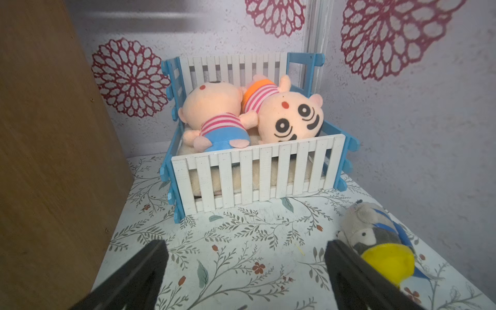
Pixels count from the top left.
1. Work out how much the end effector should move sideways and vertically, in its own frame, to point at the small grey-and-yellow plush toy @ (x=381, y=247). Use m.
0.140 metres to the right and 0.074 metres down
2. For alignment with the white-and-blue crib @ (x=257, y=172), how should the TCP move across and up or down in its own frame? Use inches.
0.7 inches to the right and 2.5 inches down
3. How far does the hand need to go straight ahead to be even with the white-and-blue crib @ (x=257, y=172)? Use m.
0.177 metres
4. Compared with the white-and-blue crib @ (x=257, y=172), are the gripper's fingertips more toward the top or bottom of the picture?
bottom
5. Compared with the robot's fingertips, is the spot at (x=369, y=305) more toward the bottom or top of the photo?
bottom
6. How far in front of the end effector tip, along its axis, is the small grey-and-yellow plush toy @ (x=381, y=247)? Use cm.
5.9 centimetres
